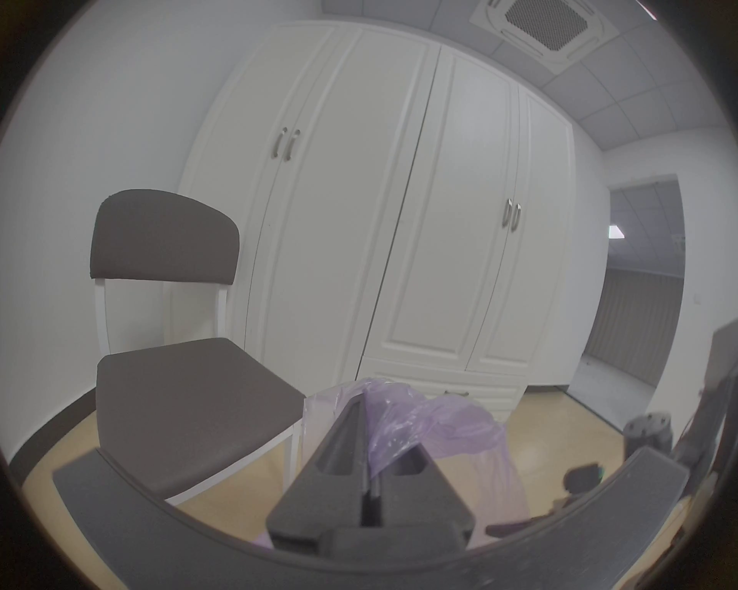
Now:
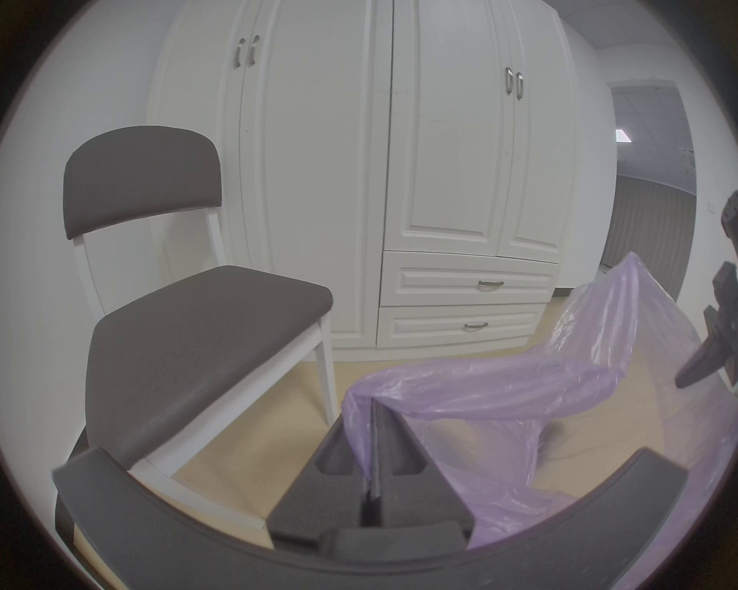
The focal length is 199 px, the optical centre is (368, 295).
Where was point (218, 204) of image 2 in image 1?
[230, 283]
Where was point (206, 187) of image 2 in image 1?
[223, 268]
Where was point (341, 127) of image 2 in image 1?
[348, 246]
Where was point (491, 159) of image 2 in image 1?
[473, 288]
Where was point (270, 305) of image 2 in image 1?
[257, 407]
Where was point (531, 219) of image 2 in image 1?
[503, 339]
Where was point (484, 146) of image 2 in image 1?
[469, 276]
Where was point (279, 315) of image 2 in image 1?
[264, 420]
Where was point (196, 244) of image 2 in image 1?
[202, 305]
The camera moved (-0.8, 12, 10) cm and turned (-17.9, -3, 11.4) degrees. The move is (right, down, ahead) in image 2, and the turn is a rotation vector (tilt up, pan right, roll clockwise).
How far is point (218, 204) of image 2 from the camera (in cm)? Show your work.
Same point in image 1: (230, 283)
Lens distortion: too large to triangulate
Depth ≈ 41.0 cm
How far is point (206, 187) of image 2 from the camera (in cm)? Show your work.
Same point in image 1: (223, 268)
Lens distortion: too large to triangulate
Depth ≈ 36.2 cm
